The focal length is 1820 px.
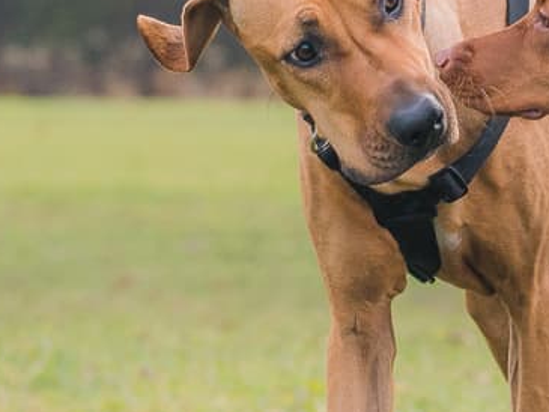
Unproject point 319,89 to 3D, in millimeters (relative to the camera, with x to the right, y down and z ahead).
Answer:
(98, -252, 3956)

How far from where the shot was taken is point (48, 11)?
141 feet

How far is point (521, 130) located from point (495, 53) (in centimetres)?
67

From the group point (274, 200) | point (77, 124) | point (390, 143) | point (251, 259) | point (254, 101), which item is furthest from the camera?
point (254, 101)

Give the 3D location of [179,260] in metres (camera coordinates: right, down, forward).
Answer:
(-0.71, 0.41, 13.72)

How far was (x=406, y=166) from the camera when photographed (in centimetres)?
380

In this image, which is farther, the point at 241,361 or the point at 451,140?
the point at 241,361

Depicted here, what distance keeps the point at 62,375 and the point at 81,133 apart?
18.2 metres

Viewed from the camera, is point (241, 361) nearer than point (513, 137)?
No

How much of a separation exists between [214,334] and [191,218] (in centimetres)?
657

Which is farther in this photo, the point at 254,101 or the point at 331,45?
the point at 254,101

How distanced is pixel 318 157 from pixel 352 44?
0.33 m

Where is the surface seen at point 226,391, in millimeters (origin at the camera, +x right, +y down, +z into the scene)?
(-209, 809, 7956)

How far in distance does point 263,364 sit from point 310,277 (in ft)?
13.6

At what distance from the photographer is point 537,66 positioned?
3471 millimetres

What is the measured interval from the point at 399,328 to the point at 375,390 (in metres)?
6.35

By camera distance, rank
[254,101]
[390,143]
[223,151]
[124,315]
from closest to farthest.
[390,143]
[124,315]
[223,151]
[254,101]

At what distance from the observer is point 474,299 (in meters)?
4.73

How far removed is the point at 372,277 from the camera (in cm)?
424

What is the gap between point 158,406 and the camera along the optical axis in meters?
7.60

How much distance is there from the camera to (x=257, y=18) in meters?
3.99

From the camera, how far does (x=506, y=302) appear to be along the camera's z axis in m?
4.32

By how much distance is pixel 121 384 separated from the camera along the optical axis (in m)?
8.26
